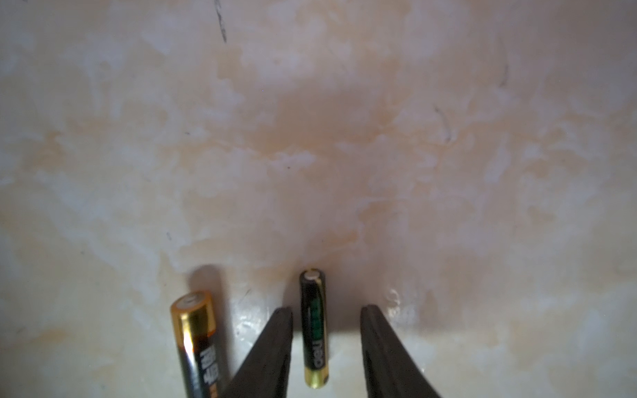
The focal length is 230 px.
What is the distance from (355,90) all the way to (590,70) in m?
0.087

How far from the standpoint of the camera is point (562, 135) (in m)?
0.086

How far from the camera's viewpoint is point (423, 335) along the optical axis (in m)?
0.101

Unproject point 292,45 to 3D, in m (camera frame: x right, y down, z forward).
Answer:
(-0.009, -0.051, 0.082)

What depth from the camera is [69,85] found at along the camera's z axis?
8.6 cm

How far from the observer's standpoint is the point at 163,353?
10.4cm

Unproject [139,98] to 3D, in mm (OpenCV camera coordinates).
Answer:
(-65, -34, 86)

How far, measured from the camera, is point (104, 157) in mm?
90

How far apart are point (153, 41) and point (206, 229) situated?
6.6 centimetres

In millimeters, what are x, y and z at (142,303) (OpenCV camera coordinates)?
(-73, 40, 100)

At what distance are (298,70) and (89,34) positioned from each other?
7.5cm

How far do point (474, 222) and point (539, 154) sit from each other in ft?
0.111

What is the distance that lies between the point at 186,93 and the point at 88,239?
0.067 metres

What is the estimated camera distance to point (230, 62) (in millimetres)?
84

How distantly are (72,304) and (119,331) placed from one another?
21 millimetres

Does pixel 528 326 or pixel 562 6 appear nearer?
pixel 562 6

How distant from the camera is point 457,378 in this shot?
0.104m

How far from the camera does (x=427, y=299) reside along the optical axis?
0.098m

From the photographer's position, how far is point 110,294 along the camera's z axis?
0.325 feet
